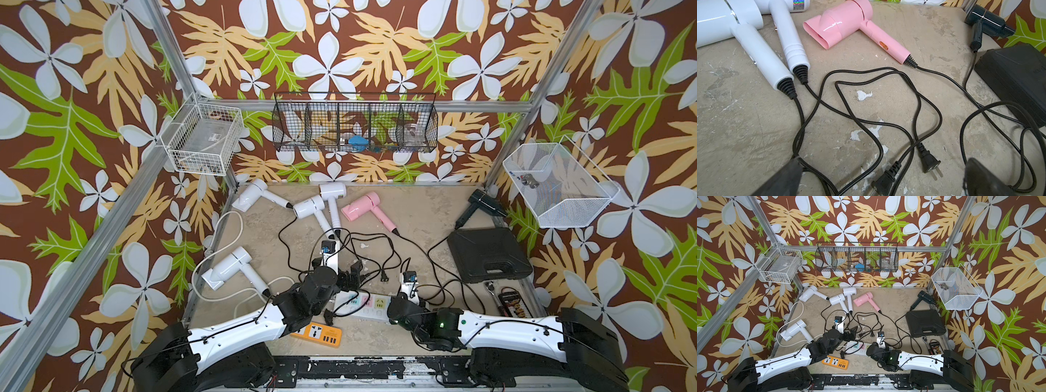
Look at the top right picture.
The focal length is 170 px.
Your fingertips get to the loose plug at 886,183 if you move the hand 0.00 metres right, 0.14 metres down and 0.08 metres forward.
